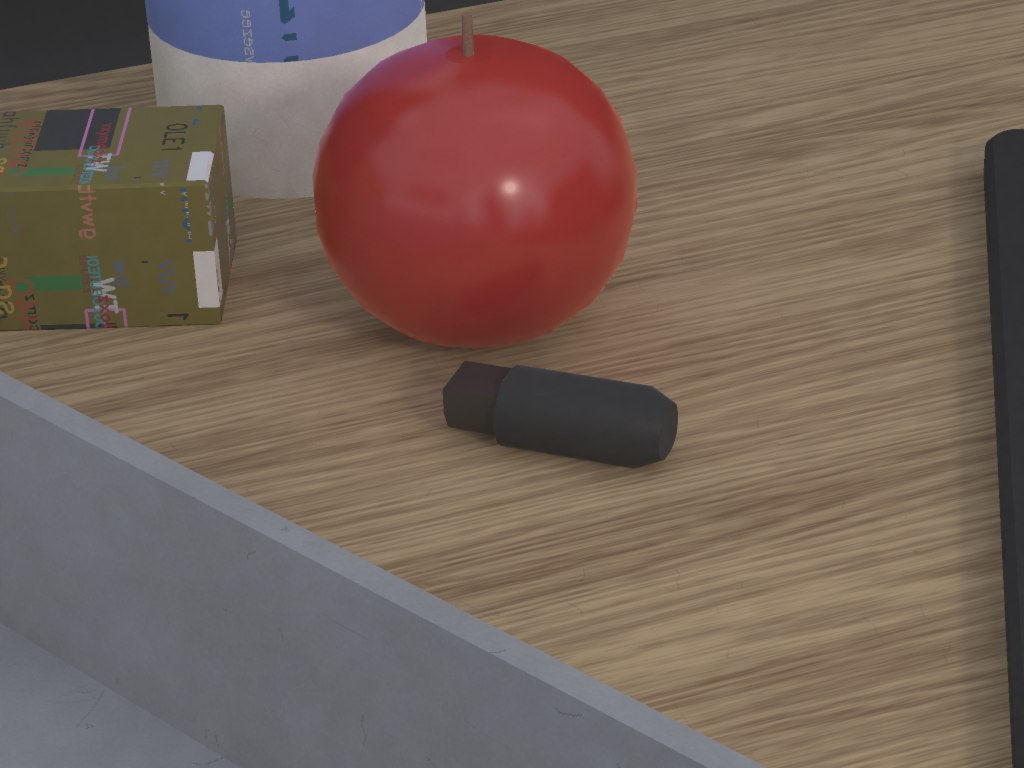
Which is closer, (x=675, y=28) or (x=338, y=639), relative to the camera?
(x=338, y=639)

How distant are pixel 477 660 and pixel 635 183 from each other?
0.22 metres

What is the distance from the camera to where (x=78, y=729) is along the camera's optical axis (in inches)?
21.86

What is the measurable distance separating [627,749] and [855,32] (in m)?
0.43

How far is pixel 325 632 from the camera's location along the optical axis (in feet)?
1.65

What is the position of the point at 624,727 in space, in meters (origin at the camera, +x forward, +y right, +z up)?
(0.453, 0.018, -0.055)

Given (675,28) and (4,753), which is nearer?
(4,753)

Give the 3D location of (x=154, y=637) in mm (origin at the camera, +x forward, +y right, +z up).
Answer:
(546, -69, -49)

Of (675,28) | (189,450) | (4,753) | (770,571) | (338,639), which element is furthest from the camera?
(675,28)

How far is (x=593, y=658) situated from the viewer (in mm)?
574

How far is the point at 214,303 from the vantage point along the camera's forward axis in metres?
0.70

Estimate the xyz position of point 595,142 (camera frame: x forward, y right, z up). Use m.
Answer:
(0.654, 0.019, 0.056)

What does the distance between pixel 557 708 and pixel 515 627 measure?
12.1 cm

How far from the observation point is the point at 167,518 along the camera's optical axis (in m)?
0.53

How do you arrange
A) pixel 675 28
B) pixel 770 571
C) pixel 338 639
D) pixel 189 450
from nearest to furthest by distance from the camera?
pixel 338 639 → pixel 770 571 → pixel 189 450 → pixel 675 28

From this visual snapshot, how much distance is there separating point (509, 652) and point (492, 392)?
0.17 m

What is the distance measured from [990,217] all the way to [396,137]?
6.40 inches

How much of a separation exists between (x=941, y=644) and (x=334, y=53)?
0.838ft

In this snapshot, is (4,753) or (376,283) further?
(376,283)

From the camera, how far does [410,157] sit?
25.30 inches

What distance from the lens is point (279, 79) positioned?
0.74 m

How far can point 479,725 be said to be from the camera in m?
0.48

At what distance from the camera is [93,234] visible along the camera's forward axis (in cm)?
68.6
